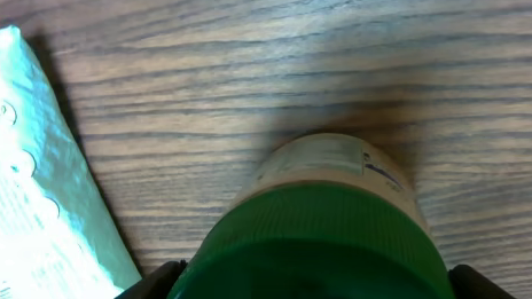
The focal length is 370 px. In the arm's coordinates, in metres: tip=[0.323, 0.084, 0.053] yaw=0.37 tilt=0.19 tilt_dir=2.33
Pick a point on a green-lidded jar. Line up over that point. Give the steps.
Green-lidded jar: pixel (313, 278)
Going straight down, the gripper lands at: (331, 194)
Error right in the image ~ 0.000 m
Error up in the image ~ 0.017 m (as if seen from straight overhead; perspective puts the point's pixel below the landing spot)
Image right, in the arm's axes = (cos(yaw), sin(yaw)) = (cos(0.37), sin(0.37)) = (0.932, 0.362)
Image up, in the arm's axes = (-sin(yaw), cos(yaw)) = (-0.362, 0.932)
Move = error right * image right + error up * image up = 0.000 * (0.932, 0.362) + 0.017 * (-0.362, 0.932) = (-0.006, 0.016) m
Goal = tip + move = (0.323, 0.084) + (-0.006, 0.016) = (0.317, 0.100) m
Distance to move = sqrt((-0.006)**2 + 0.016**2) = 0.017 m
Lined up to begin with (within 0.02 m)? 0.017 < 0.02, so yes
